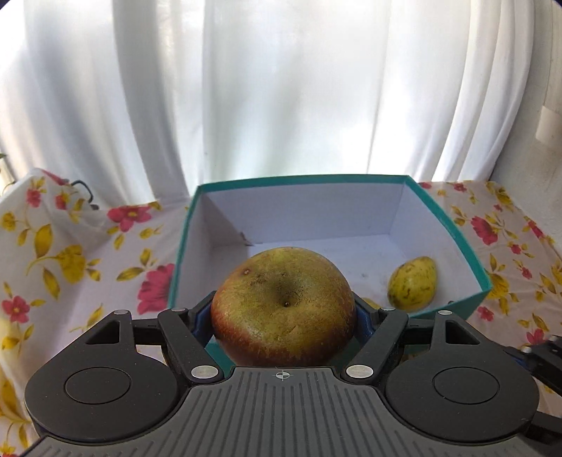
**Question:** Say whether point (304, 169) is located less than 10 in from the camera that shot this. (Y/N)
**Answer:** N

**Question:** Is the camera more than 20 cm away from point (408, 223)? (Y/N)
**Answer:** Y

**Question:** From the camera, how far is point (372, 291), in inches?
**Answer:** 12.5

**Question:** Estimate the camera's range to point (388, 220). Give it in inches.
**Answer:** 14.9

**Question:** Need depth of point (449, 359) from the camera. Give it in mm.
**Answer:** 56

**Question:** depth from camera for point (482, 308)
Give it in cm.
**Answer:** 27.9

